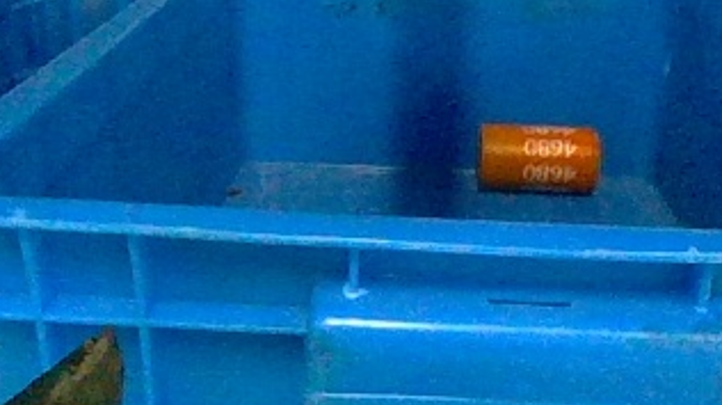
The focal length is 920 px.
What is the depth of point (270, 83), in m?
0.629
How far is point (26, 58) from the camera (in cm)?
70.8
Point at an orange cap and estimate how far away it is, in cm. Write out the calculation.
Position in the image: (524, 159)
Edges: (481, 156), (600, 161)
Apparent span = sqrt((600 - 481)^2 + (161 - 156)^2) = 119 px
Real span ≈ 7.8 cm
Depth = focal length * real span / apparent span = 920 * 7.8 / 119 = 60.3 cm
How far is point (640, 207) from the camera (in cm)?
61.0
